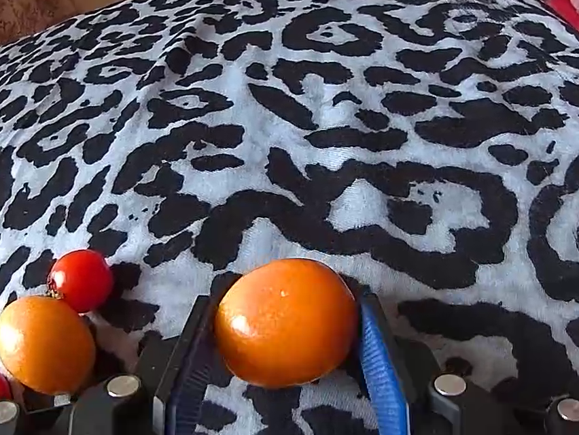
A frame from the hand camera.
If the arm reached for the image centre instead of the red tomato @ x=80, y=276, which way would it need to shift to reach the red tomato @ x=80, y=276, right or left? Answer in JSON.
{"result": "left"}
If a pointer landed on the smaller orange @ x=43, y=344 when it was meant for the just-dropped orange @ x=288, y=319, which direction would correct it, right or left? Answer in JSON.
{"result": "right"}
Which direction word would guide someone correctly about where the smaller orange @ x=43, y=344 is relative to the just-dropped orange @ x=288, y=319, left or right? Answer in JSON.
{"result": "left"}
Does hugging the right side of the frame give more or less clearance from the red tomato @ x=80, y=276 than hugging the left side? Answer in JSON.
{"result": "more"}
